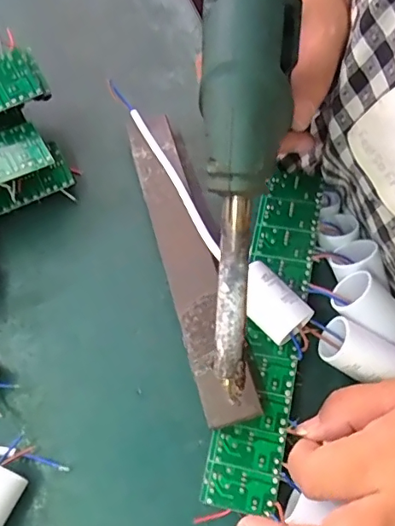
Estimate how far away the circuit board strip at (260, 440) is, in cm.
29.2
